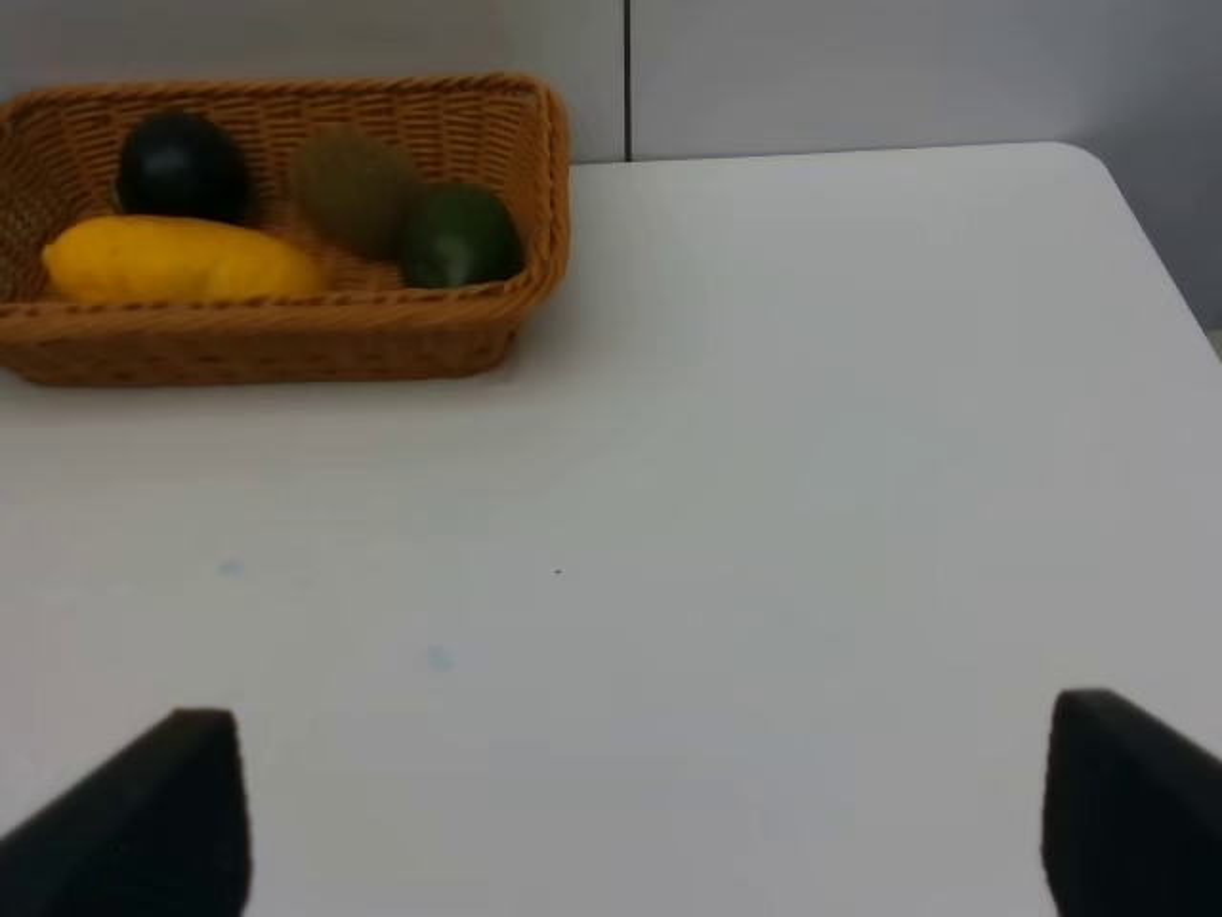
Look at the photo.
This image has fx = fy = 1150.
Operator: The orange-tan wicker basket seen at (545, 213) doesn't move. Which way, right or left, does the yellow mango need to travel in the image to reach it?
Robot: Right
Operator: Measured against the dark mangosteen, does the green lime sit left or right in the frame?
Robot: Right
Operator: Toward which side of the image, left or right, must the brown kiwi move to be horizontally centred?
Robot: Right
Operator: Is the green lime wider than what fits between fingers that open to 30 millimeters? Yes or no?
Robot: Yes
